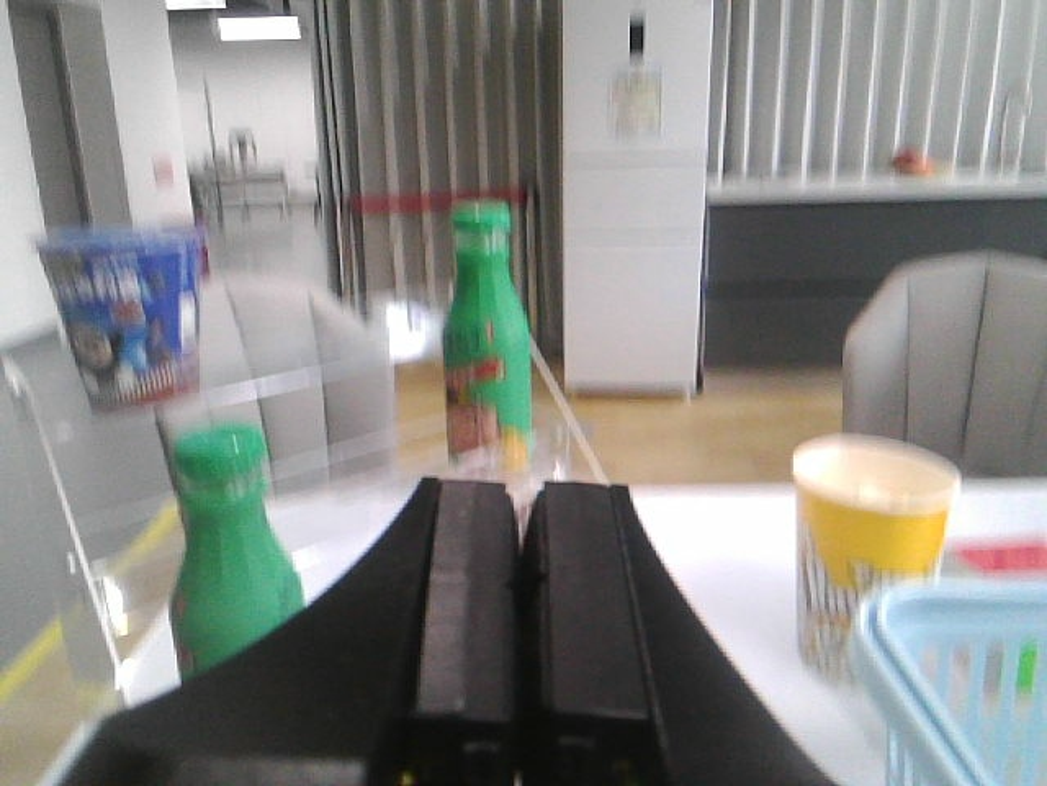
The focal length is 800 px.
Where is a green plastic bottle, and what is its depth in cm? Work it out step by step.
Pixel: (485, 328)
Edge pixels: (481, 201), (490, 448)
Size in the image = sqrt((490 - 481)^2 + (448 - 201)^2) = 247 px
Actual size: about 17.5 cm
Depth = focal length * actual size / size in the image = 800 * 17.5 / 247 = 56.7 cm
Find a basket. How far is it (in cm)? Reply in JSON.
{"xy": [951, 654], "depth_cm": 45.9}
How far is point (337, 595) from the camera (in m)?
0.09
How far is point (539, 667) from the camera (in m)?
0.08
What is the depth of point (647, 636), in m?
0.08
